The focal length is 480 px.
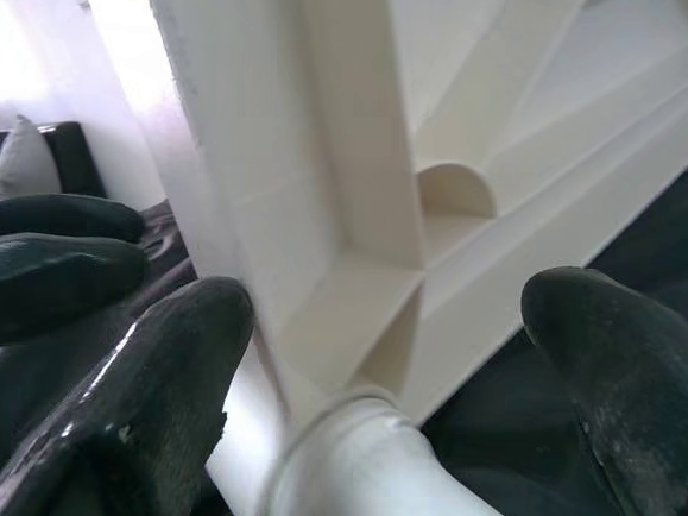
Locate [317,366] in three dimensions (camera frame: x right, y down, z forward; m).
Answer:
(-0.006, 0.024, 0.109)

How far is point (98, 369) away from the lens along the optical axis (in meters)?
0.066

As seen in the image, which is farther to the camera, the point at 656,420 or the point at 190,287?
the point at 190,287

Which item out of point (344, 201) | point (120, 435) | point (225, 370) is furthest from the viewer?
point (344, 201)

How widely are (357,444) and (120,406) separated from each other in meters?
0.059

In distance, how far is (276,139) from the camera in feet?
0.332

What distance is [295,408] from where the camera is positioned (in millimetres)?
107

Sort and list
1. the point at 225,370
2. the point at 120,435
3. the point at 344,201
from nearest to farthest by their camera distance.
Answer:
the point at 120,435 → the point at 225,370 → the point at 344,201

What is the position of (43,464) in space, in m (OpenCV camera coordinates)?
(-0.034, 0.023, 0.055)

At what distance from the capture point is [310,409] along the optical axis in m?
0.108

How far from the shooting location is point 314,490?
0.337 ft

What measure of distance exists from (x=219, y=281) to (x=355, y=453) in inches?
1.85

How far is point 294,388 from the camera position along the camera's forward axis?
0.352 feet

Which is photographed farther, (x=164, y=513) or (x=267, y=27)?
(x=267, y=27)

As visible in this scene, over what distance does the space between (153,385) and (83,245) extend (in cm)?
6.9

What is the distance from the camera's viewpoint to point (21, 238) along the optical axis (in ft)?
0.376

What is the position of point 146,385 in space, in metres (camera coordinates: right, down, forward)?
(-0.025, 0.016, 0.062)

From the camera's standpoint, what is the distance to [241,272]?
0.339 feet

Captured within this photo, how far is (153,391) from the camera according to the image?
0.205ft

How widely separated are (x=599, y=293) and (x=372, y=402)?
0.193 feet

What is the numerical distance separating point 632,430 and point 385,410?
58 millimetres

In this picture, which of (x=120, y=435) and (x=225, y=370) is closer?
(x=120, y=435)
